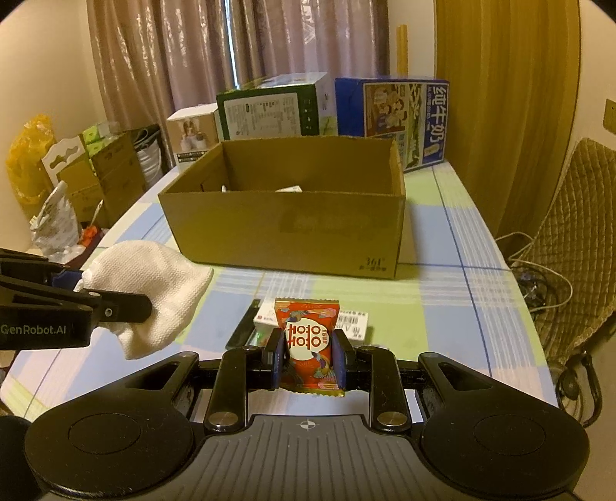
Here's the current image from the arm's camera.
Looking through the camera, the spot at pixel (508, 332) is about 302 mm away.
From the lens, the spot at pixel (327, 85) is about 583 mm away.
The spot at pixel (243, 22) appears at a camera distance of 1075 mm.
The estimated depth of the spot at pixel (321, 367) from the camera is 131 mm.
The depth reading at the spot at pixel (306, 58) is 1199 mm.
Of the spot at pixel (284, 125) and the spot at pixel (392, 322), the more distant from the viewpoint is the spot at pixel (284, 125).
